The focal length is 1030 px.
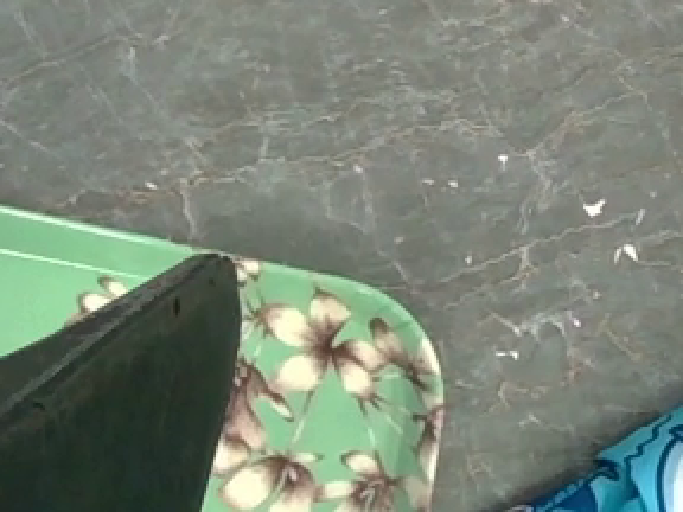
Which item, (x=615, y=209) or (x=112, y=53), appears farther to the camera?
(x=615, y=209)

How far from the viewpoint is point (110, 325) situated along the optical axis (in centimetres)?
11.8

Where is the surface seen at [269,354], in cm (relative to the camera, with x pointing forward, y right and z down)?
(39.7, -2.5, 3.5)

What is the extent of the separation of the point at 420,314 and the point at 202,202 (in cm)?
9.5

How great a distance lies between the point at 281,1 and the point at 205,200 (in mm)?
92

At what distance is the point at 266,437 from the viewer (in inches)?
15.34

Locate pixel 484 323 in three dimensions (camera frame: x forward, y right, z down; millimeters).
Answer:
(419, 59, 27)

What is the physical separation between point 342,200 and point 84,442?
31.6 cm

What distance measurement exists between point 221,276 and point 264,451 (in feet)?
0.819

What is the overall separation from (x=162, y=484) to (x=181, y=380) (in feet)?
0.040

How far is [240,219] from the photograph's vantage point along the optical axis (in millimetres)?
410

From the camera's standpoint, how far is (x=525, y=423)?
41.3 cm

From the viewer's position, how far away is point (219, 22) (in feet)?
1.398

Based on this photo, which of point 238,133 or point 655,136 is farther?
point 655,136

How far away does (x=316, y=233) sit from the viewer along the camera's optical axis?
1.359 ft

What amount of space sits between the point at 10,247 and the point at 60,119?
0.052 meters

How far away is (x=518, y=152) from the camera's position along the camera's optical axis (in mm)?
439

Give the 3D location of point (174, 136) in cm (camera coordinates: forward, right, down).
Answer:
(41.2, -6.2, -4.7)

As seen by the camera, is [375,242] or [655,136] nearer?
[375,242]

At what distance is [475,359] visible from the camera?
41.5 cm

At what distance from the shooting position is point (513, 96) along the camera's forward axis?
445 millimetres
